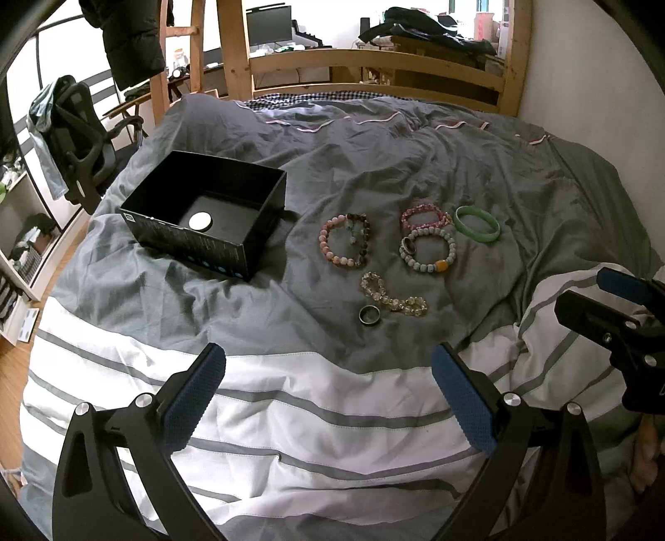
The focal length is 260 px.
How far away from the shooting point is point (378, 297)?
24.8 centimetres

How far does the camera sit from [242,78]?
0.68 m

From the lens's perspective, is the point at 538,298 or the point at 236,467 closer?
the point at 236,467

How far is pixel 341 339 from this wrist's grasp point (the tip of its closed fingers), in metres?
0.09

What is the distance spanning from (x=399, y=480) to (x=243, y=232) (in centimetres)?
29.7

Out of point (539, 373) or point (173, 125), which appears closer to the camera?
point (539, 373)

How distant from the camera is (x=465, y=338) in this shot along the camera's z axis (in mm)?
218

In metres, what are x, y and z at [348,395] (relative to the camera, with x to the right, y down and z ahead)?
(0.014, 0.091, 0.182)

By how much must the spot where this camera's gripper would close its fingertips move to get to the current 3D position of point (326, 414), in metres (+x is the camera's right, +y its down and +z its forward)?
(-0.002, 0.064, 0.035)

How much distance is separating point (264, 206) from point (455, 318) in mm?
218

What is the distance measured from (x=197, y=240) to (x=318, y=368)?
0.16 m

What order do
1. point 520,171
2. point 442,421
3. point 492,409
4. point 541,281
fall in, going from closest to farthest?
point 492,409 < point 442,421 < point 541,281 < point 520,171

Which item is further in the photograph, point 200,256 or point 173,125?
point 173,125

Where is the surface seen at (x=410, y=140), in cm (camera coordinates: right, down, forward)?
(14.9, -25.3, 41.5)

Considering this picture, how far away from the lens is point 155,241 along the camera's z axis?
246 mm

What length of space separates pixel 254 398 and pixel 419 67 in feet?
3.44

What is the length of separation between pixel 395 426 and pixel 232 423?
126 millimetres

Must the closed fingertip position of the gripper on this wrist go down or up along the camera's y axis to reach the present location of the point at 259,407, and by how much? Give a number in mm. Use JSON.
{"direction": "down", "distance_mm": 67}

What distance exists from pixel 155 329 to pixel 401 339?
0.23 metres

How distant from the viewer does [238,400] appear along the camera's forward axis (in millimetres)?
174

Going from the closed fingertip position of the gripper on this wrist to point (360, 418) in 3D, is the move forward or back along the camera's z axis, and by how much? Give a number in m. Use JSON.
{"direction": "forward", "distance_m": 0.040}

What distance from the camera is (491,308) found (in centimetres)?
23.3

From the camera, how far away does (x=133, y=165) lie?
0.868 ft

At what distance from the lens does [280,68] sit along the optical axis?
67.2 cm

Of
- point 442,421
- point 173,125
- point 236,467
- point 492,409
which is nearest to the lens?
point 492,409

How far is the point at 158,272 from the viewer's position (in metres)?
0.22

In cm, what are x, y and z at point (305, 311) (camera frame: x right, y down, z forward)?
(-2.2, 3.0, 22.3)
